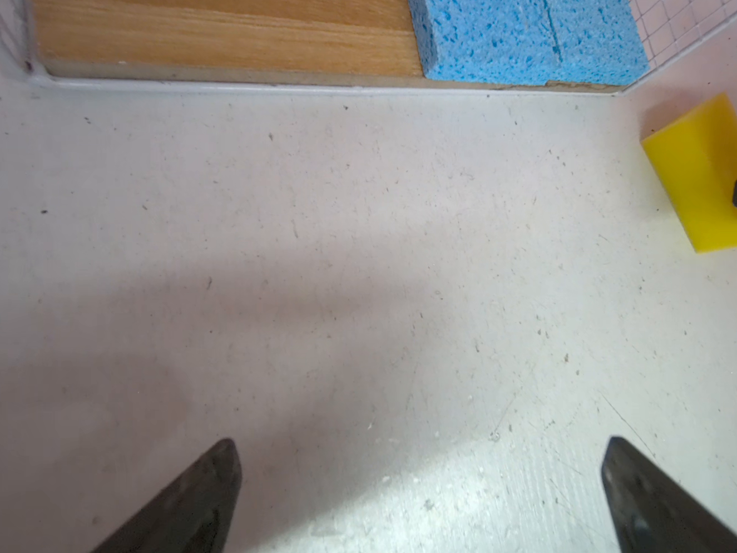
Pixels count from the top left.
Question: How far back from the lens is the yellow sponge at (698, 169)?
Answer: 8 inches

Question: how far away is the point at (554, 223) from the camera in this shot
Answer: 8 inches

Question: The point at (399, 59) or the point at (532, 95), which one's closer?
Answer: the point at (399, 59)

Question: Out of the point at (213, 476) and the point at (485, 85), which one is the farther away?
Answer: the point at (485, 85)

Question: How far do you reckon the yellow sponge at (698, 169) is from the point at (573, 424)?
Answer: 7 inches

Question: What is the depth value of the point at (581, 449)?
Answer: 7 inches

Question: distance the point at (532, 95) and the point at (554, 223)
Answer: 3 inches

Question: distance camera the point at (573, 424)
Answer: 7 inches

